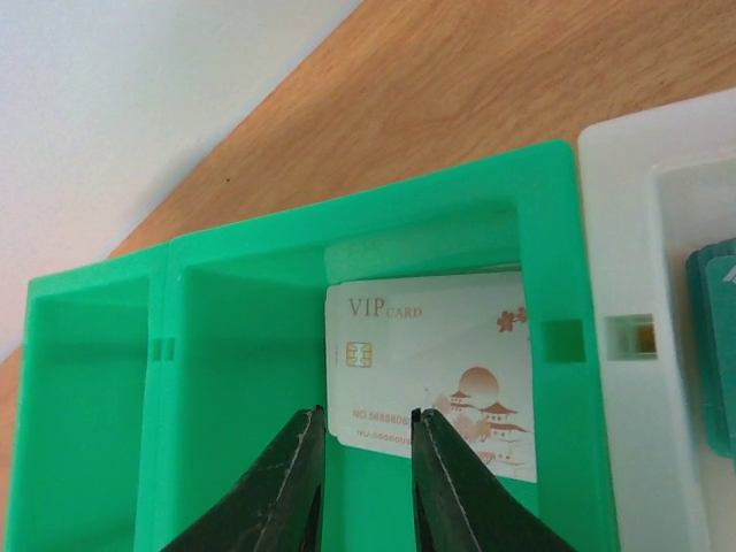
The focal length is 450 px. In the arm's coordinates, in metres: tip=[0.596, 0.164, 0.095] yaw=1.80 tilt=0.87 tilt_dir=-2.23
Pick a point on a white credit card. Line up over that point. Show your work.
White credit card: at (435, 342)
Spot straight below the gripper: (478, 408)
Gap right in the image ≈ -0.014 m
Gap up in the image ≈ 0.021 m
Image right, in the arm's axes = (cos(yaw), sin(yaw)) = (cos(1.80), sin(1.80)) = (-0.227, 0.974)
Image up, in the arm's axes = (-sin(yaw), cos(yaw)) = (-0.974, -0.227)
Move = gap right · image right + gap up · image up = -0.014 · (-0.227, 0.974) + 0.021 · (-0.974, -0.227) = (-0.017, -0.018) m
New position = tip + move = (0.596, 0.164) + (-0.017, -0.018) = (0.579, 0.146) m
Distance to move = √((-0.017)² + (-0.018)²) = 0.025 m
Already lined up (within 0.02 m)? 0.025 ≥ 0.02, so no
